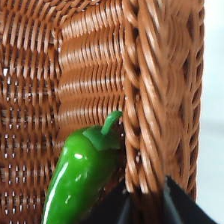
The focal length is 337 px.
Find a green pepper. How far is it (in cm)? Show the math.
Position in the image: (77, 183)
Endpoints: (54, 171), (104, 188)
Apparent span = sqrt((104 - 54)**2 + (188 - 171)**2) = 53 px
True span ~ 3.2 cm
Depth = focal length * true span / apparent span = 337 * 3.2 / 53 = 20.3 cm
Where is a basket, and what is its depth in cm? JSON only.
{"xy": [29, 93], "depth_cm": 26.4}
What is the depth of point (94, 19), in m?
0.245
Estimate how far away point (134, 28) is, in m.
0.116
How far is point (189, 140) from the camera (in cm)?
16.2
